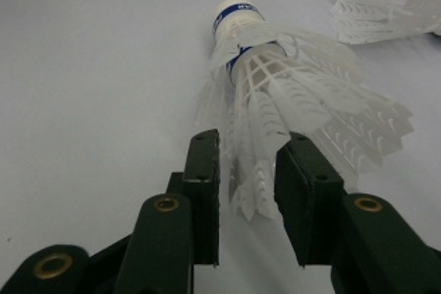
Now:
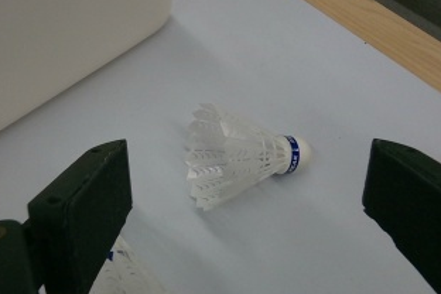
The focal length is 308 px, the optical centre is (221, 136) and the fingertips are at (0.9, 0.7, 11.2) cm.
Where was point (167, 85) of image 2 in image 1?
out of view
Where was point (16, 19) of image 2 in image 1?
out of view
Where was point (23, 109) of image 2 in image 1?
out of view
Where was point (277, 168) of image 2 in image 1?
out of view
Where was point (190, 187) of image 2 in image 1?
[332, 20]
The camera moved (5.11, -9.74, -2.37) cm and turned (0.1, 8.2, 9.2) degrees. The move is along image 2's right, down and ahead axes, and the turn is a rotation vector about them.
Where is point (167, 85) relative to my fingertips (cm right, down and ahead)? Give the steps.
Match in image 1: out of view, so can't triangulate
Estimated depth ≈ 24.1 cm
Right of the camera = (x - centre x) × depth / focal length = (167 - 221) × 24.1 / 308 = -4.2 cm
Down from the camera = (y - centre y) × depth / focal length = (85 - 136) × 24.1 / 308 = -4.0 cm
Offset = (right, down, depth) - fingertips = (-4.2, -4.0, 24.1) - (0.9, 0.7, 11.2) = (-5.1, -4.7, 12.9) cm
Between the fingers? no
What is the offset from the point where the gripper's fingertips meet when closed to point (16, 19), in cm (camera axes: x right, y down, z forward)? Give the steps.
Match in image 1: out of view, so can't triangulate
Estimated depth ≈ 15.4 cm
Right of the camera ≈ -10.4 cm
Down from the camera ≈ -5.9 cm
Offset = (right, down, depth) - fingertips = (-10.4, -5.9, 15.4) - (0.9, 0.7, 11.2) = (-11.3, -6.6, 4.2) cm
Between the fingers? no
